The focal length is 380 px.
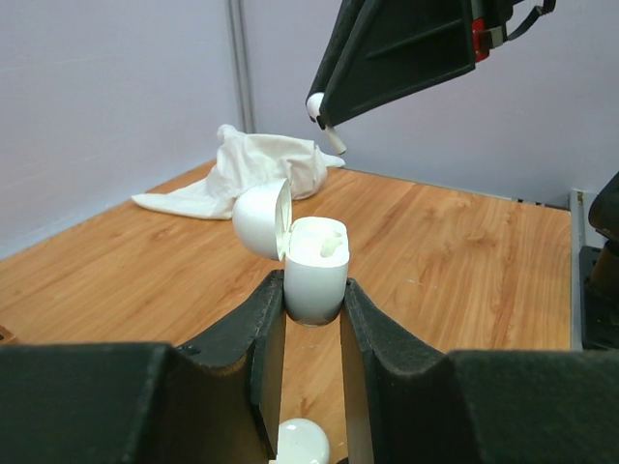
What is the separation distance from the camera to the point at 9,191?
550 mm

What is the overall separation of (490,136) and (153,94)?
0.648 m

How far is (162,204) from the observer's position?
0.653m

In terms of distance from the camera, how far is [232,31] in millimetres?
847

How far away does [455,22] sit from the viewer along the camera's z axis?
17.9cm

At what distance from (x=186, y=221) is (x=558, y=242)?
1.871 feet

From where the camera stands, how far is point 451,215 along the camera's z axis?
0.615 meters

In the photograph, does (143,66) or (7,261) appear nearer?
(7,261)

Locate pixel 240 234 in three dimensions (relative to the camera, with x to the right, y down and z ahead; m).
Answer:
(-0.025, 0.000, 0.123)

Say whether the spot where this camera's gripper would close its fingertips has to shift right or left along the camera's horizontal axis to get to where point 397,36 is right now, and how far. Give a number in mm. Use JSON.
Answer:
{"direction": "right", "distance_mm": 41}

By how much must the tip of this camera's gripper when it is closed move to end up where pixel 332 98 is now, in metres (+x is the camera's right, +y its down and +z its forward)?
(0.009, -0.086, 0.035)

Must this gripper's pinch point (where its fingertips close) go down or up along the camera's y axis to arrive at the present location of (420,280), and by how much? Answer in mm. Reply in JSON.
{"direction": "down", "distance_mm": 39}

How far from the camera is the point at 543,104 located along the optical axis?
64.5 cm

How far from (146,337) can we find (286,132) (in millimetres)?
654

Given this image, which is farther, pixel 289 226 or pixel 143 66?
pixel 143 66

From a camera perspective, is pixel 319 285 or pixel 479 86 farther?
pixel 479 86

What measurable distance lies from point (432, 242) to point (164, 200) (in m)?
0.457

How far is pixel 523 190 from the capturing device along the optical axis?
0.727 m

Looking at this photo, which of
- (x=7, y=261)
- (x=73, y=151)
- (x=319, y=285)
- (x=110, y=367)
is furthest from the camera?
(x=73, y=151)

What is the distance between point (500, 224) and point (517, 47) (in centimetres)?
30.3

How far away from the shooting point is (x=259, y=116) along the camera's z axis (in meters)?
0.952

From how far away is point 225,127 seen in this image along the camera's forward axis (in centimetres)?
70.7

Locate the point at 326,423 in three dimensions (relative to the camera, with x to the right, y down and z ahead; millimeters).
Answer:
(9, 159, 318)

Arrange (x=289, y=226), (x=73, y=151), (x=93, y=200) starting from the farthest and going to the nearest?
(x=93, y=200) → (x=73, y=151) → (x=289, y=226)

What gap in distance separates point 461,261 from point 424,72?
1.209ft

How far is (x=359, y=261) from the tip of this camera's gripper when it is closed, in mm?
371

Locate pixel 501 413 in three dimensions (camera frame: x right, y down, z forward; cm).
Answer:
(1.5, 1.4, 3.0)
